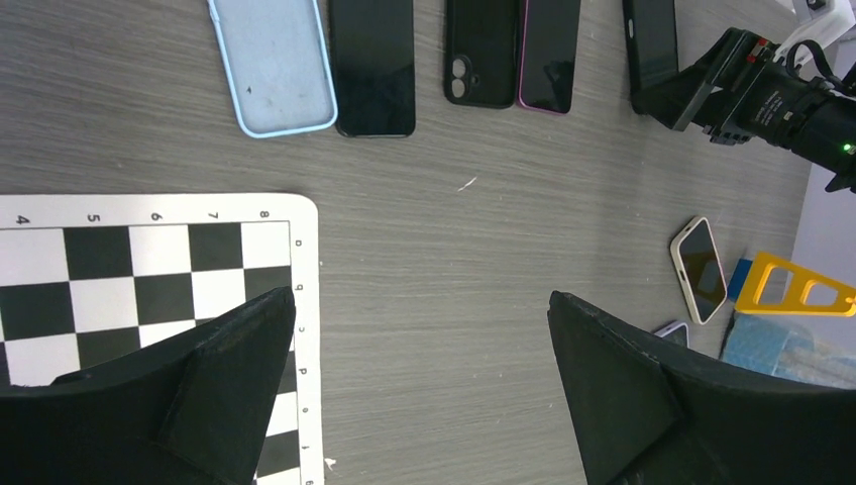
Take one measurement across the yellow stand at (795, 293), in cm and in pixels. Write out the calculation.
Actual span ≈ 7.0 cm
Edge pixels: (795, 315), (796, 265)
Apparent span = √((796 - 795)² + (315 - 265)²) = 50 px
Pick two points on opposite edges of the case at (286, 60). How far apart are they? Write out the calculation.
Actual span ≈ 7.7 cm
Edge pixels: (226, 71), (327, 53)
Apparent span = √((327 - 226)² + (71 - 53)²) = 103 px
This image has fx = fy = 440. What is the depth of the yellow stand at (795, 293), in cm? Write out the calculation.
Depth = focal length × actual span / apparent span = 440 × 7.0 / 50 = 61.6 cm
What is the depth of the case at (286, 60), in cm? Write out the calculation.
Depth = focal length × actual span / apparent span = 440 × 7.7 / 103 = 32.9 cm
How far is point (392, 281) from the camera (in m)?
0.406
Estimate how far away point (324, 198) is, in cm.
36.7
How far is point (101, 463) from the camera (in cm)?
6.3
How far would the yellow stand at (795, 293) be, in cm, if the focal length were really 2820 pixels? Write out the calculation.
Depth = focal length × actual span / apparent span = 2820 × 7.0 / 50 = 394.8 cm
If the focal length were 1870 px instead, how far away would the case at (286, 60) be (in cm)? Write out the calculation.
Depth = focal length × actual span / apparent span = 1870 × 7.7 / 103 = 139.8 cm
